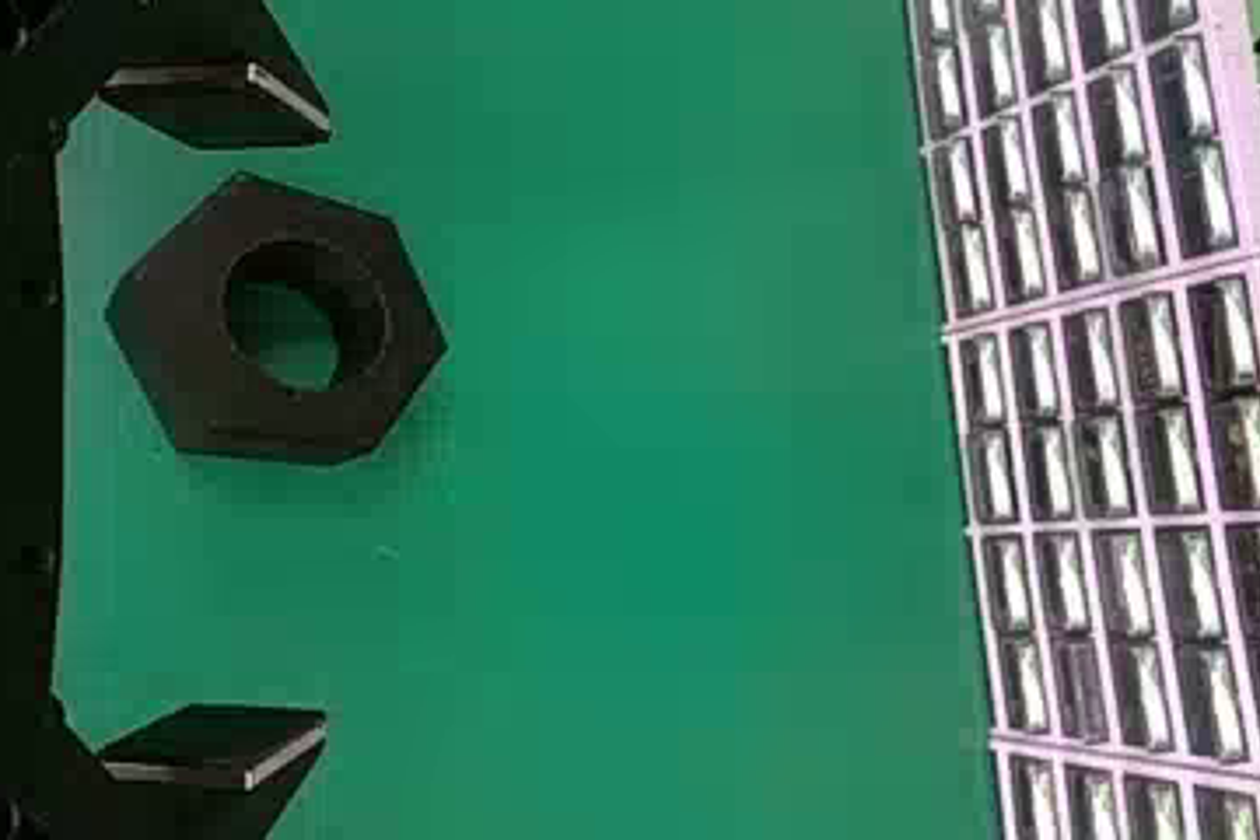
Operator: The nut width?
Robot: 88 millimeters
